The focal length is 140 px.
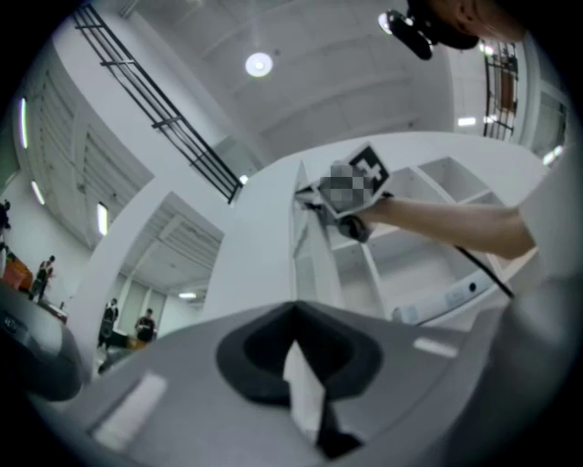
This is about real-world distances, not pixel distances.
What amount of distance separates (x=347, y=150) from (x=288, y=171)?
30.82 inches

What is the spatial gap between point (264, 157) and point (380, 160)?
4.297 m

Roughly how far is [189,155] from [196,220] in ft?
3.773

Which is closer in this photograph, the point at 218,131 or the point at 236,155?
the point at 218,131

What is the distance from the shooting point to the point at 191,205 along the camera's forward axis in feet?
4.145

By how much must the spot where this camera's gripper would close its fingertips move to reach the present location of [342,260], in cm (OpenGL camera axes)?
(20.0, -5.8, -43.8)

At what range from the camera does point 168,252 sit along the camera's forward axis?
2175mm

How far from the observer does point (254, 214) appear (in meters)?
1.457

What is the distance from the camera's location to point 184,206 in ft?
4.054

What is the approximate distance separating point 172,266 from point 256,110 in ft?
15.875

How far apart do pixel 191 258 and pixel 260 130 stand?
13.299 feet

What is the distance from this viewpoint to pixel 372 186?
15.3cm

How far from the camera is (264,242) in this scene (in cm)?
109.9

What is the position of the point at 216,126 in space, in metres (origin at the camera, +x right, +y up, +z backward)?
(-1.860, 2.614, -2.568)

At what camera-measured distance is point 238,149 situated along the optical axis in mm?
3373

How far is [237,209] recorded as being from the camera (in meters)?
1.829

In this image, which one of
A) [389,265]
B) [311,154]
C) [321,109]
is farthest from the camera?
[321,109]

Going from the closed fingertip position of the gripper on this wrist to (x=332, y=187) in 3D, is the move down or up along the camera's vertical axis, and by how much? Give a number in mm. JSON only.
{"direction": "up", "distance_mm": 116}

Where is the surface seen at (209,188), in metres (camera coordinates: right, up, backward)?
(-1.056, 0.580, -1.546)

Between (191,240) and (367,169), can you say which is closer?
(367,169)

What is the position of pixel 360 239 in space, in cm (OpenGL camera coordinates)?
(13.2, -1.1, -25.4)

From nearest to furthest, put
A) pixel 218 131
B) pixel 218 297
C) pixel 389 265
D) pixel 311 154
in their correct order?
pixel 389 265
pixel 218 297
pixel 311 154
pixel 218 131

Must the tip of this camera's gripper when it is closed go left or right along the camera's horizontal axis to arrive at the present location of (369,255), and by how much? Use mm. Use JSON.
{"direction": "right", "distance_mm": 234}

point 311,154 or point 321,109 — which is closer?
point 311,154

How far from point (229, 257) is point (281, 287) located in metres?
0.720

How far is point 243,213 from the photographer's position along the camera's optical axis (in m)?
1.617

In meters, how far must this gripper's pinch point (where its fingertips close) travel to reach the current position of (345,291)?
0.570
